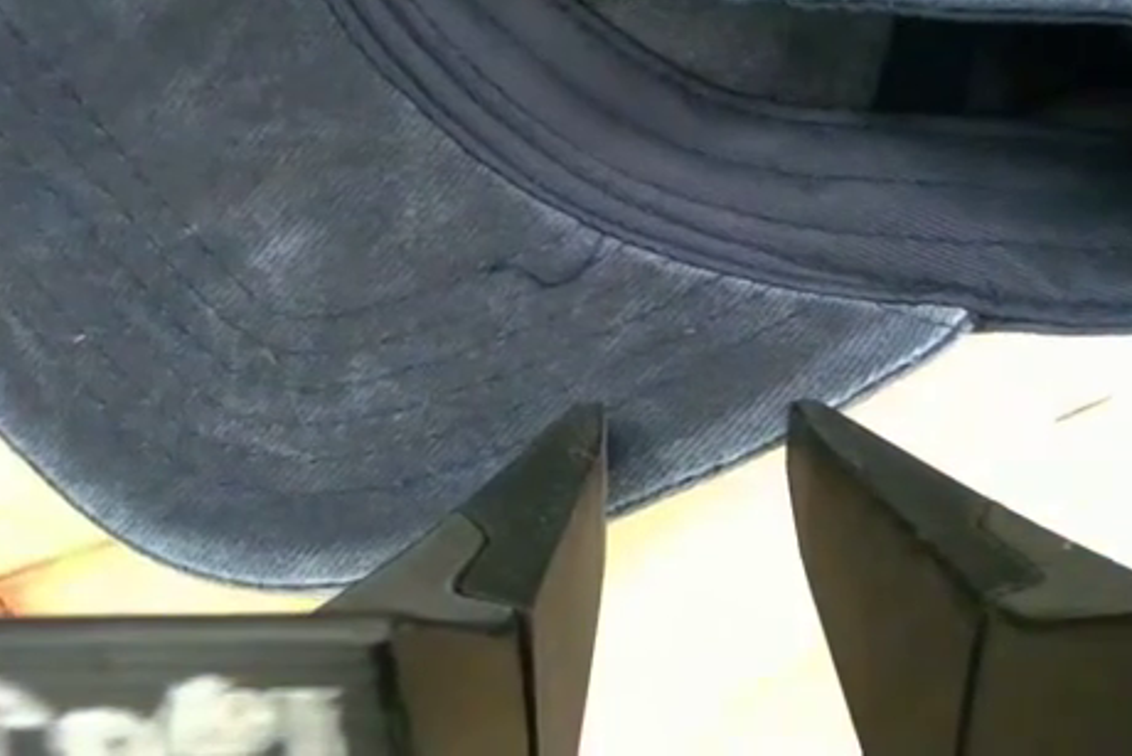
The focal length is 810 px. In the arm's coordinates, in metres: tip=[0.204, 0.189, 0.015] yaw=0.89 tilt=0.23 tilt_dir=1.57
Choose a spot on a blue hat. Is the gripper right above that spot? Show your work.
Blue hat: pixel (422, 240)
Spot straight below the gripper: (698, 422)
Error right in the image ~ -0.039 m
Error up in the image ~ 0.025 m
Image right, in the arm's axes = (cos(yaw), sin(yaw)) = (cos(0.89), sin(0.89)) = (0.629, 0.777)
Image up, in the arm's axes = (-sin(yaw), cos(yaw)) = (-0.777, 0.629)
Move = error right * image right + error up * image up = -0.039 * (0.629, 0.777) + 0.025 * (-0.777, 0.629) = (-0.044, -0.015) m
Goal = tip + move = (0.204, 0.189) + (-0.044, -0.015) = (0.160, 0.174) m
Length of the move = sqrt((-0.044)**2 + (-0.015)**2) = 0.046 m
Lined up (within 0.02 m)? 0.046 >= 0.02, so no
